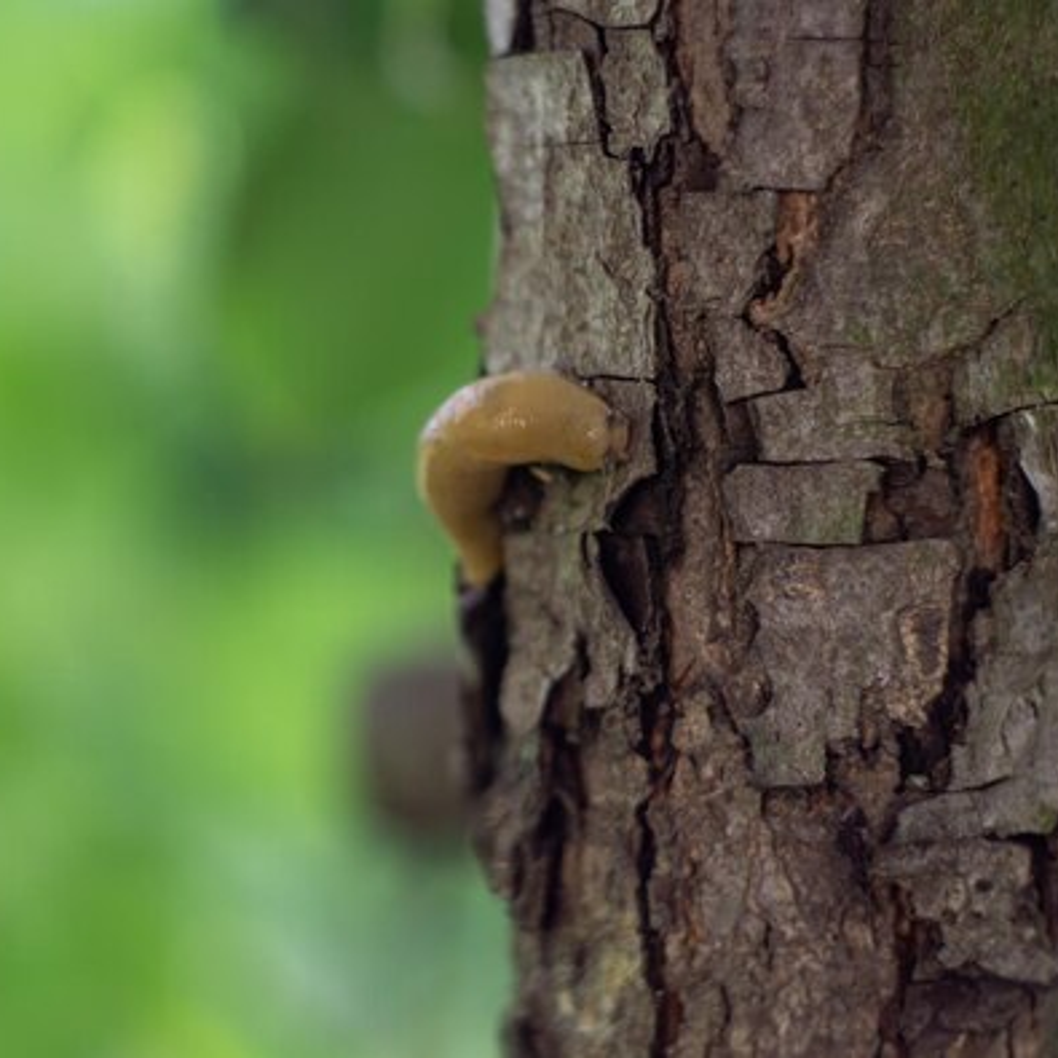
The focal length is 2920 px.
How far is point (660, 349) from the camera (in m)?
0.434
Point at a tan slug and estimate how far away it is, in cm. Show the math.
Pixel: (502, 445)
Opposite edges: (435, 515), (587, 389)
Apparent size = sqrt((587 - 435)^2 + (515 - 389)^2) = 197 px
Real size ≈ 3.0 cm
Depth = focal length * real size / apparent size = 2920 * 3.0 / 197 = 44.5 cm
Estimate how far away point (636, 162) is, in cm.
43.1
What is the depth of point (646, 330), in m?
0.434
